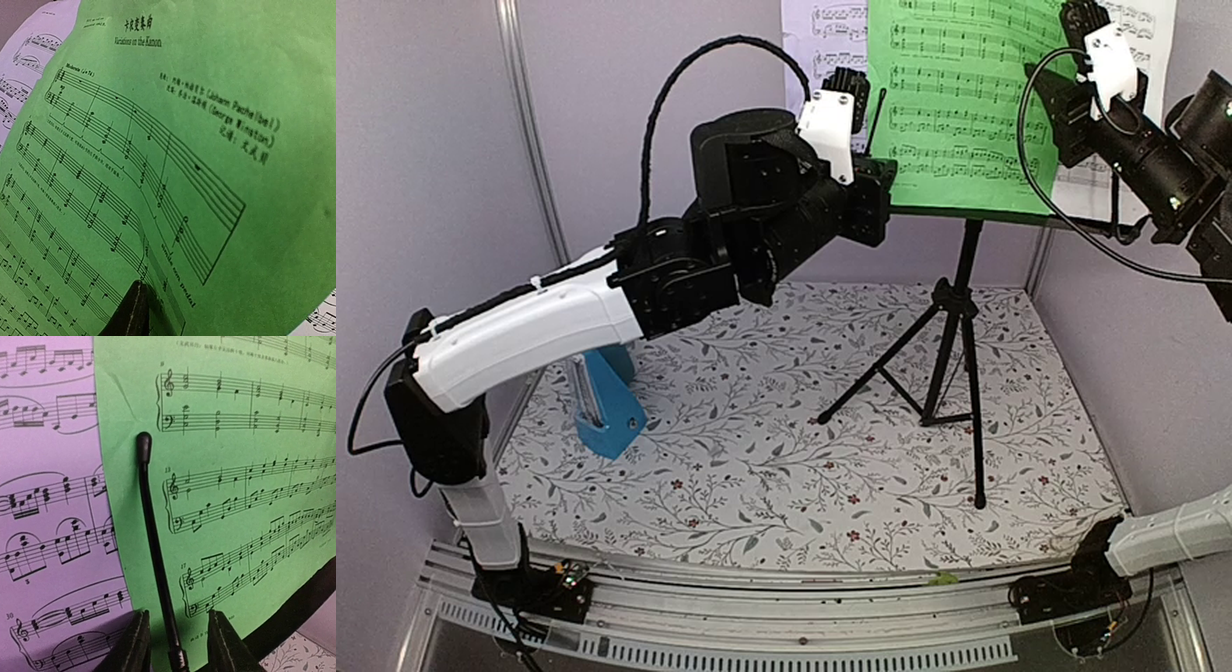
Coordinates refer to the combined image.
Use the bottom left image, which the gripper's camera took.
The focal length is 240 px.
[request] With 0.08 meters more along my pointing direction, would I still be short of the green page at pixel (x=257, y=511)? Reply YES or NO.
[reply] NO.
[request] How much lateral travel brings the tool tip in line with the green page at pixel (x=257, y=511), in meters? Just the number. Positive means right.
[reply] +0.044
